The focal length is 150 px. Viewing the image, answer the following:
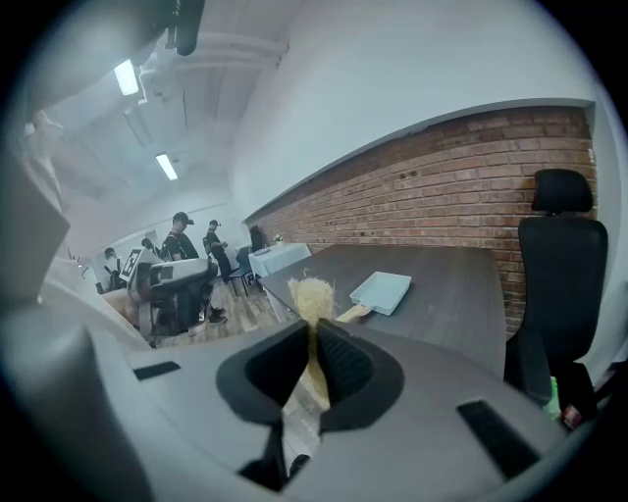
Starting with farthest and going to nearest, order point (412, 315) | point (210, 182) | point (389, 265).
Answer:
point (210, 182)
point (389, 265)
point (412, 315)

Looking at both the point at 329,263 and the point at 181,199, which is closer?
the point at 329,263

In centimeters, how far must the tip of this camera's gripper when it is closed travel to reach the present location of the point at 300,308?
0.8

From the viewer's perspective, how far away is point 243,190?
280.8cm

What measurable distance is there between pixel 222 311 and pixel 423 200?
273.7cm

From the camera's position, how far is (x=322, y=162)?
1.020 meters

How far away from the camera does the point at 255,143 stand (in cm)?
178.0

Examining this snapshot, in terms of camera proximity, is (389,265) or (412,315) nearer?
(412,315)

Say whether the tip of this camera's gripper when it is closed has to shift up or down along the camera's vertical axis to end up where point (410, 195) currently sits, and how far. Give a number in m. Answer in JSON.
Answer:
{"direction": "up", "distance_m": 0.362}

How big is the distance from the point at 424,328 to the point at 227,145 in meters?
4.011

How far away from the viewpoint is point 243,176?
257.3cm

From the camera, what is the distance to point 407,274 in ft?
1.916

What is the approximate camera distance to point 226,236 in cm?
376.5

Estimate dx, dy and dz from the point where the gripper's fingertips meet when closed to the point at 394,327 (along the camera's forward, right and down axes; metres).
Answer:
(0.251, 0.238, 0.174)

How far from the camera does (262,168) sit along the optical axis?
184.2 cm

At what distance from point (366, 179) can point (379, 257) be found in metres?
0.540

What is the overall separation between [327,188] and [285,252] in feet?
2.716

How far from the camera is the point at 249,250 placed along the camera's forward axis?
2.634 m

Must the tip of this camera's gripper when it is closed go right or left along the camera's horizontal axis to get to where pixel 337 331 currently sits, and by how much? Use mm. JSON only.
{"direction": "right", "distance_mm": 21}

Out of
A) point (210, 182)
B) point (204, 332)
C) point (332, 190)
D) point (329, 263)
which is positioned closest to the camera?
point (329, 263)

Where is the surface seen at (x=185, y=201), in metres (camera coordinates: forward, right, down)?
(3.186, -3.444, -1.257)

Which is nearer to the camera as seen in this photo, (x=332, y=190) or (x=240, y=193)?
(x=332, y=190)

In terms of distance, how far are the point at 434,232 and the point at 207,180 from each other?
4918mm

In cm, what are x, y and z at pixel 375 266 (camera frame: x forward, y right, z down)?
(75.0, 33.0, 9.8)

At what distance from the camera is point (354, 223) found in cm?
116.3

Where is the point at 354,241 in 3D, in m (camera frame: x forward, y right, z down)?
(1.222, 0.351, -0.052)

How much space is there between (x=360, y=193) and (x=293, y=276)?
2.479 feet
